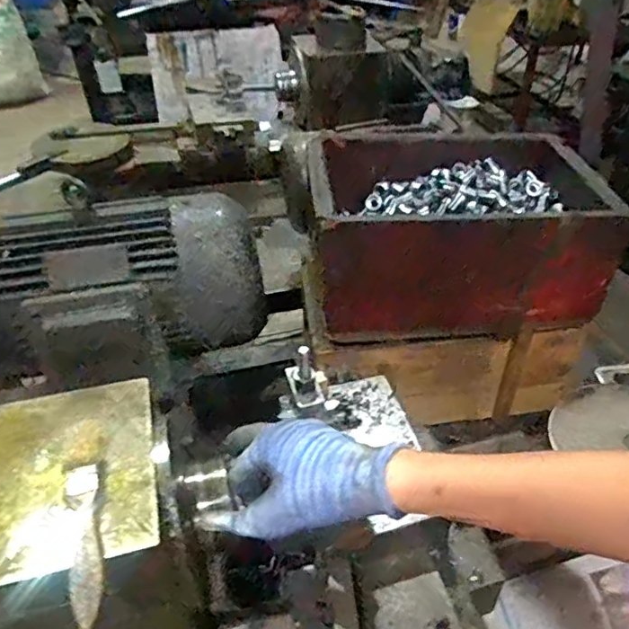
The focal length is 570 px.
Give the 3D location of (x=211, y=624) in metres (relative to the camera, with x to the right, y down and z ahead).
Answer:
(-0.091, 0.275, 0.487)

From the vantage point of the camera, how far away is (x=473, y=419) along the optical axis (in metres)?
0.766

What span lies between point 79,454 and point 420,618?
0.931 ft

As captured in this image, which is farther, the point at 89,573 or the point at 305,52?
the point at 305,52

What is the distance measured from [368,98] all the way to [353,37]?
11.7 cm

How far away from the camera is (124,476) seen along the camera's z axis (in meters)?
0.381

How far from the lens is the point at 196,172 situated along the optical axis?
1266 mm

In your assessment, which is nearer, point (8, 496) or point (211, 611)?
point (8, 496)

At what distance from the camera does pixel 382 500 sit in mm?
352

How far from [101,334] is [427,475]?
409 millimetres

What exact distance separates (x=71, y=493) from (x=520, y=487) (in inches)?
11.13

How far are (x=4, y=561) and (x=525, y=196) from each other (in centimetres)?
68.6

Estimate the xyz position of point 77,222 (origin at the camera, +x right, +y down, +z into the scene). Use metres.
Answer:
(-0.258, -0.098, 0.680)

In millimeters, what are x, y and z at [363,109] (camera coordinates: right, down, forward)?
(113, -442, 1307)

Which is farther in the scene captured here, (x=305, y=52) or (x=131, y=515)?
(x=305, y=52)

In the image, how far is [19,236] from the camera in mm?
662

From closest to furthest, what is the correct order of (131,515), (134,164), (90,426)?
(131,515), (90,426), (134,164)

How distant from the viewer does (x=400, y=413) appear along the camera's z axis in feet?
1.814

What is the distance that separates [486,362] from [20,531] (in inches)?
21.63

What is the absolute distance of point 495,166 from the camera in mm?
775

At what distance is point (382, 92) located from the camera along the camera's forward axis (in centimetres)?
127.8

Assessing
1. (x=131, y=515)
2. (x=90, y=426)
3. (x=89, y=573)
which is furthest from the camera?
(x=90, y=426)

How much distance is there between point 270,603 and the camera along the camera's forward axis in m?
0.474
